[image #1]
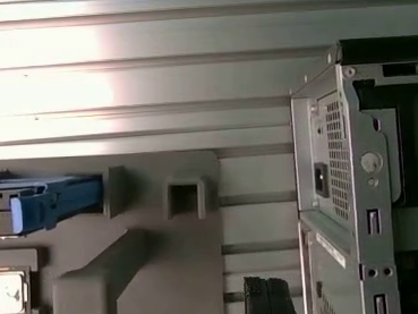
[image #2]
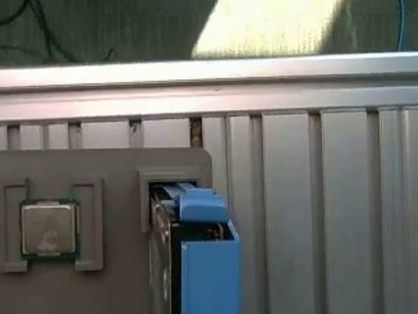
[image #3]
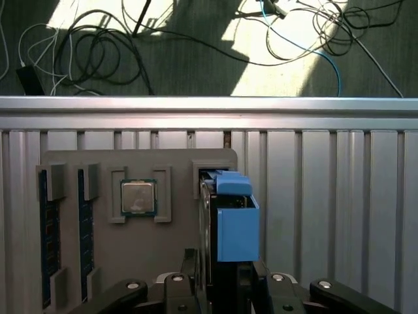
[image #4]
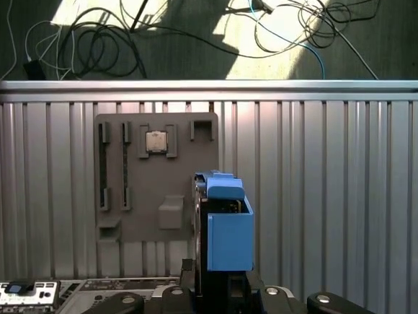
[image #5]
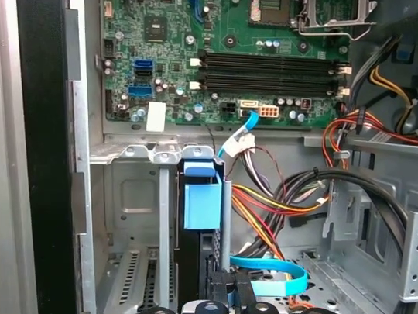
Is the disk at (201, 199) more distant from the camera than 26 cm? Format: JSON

{"estimate": false}

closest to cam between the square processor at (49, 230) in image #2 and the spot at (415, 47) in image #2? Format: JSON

{"estimate": "square processor at (49, 230) in image #2"}

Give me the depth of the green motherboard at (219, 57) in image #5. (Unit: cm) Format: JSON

{"estimate_cm": 29.6}

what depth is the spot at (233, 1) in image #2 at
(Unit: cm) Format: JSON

{"estimate_cm": 118.9}

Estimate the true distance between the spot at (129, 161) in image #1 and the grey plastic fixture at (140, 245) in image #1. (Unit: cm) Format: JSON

{"estimate_cm": 6.8}

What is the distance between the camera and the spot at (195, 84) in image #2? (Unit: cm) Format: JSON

{"estimate_cm": 33.9}

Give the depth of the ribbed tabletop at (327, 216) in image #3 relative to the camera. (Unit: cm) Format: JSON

{"estimate_cm": 29.2}

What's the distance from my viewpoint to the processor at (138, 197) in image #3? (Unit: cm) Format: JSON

{"estimate_cm": 26.2}

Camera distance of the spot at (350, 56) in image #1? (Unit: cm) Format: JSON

{"estimate_cm": 19.9}

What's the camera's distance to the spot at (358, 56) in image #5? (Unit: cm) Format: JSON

{"estimate_cm": 32.9}

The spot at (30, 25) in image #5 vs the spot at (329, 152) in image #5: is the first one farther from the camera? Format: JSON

{"estimate": false}

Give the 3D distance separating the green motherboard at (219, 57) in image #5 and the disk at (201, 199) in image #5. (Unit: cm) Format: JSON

{"estimate_cm": 17.2}

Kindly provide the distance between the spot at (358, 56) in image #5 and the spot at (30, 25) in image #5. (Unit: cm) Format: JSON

{"estimate_cm": 31.2}

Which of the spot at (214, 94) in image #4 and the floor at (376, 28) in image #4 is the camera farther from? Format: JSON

{"estimate": "floor at (376, 28) in image #4"}

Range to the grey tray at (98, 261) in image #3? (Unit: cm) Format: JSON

{"estimate_cm": 27.5}

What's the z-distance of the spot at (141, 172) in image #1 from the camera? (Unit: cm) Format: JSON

{"estimate_cm": 37.3}

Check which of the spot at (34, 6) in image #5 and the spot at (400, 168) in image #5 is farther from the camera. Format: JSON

{"estimate": "spot at (400, 168) in image #5"}

